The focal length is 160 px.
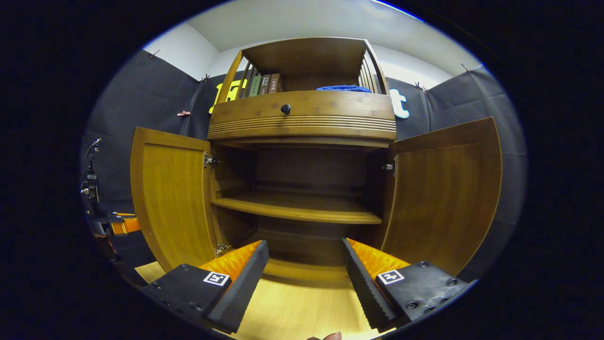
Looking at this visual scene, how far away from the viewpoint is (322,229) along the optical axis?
0.70 metres

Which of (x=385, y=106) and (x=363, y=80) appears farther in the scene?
(x=363, y=80)

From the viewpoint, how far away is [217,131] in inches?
15.31

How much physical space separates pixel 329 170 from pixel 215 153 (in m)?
0.50

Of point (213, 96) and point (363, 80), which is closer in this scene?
point (363, 80)

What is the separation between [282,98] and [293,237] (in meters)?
0.69

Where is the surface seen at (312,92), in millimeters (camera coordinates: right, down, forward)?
(24, -246, 353)

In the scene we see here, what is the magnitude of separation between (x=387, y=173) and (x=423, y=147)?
16.3cm

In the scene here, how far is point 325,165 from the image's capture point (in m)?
0.71

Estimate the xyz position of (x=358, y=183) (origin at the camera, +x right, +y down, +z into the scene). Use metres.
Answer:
(0.264, 0.055, 0.693)

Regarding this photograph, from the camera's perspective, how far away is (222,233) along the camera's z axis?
1.501 feet

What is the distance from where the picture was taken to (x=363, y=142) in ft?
1.13

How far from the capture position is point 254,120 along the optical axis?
1.222ft

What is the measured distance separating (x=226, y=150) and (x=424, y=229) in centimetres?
60.8

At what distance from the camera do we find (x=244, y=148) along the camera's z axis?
592mm

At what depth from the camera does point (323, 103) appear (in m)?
0.35

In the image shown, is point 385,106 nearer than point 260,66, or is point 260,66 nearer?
point 385,106

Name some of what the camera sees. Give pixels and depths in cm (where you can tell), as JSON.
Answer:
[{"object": "bare inner shelf", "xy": [297, 210], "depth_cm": 42.5}, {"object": "dark knob", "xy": [285, 108], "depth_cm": 34.4}, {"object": "brown wooden shoe cabinet", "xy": [302, 118], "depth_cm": 35.4}, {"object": "blue cloth", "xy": [342, 88]}]
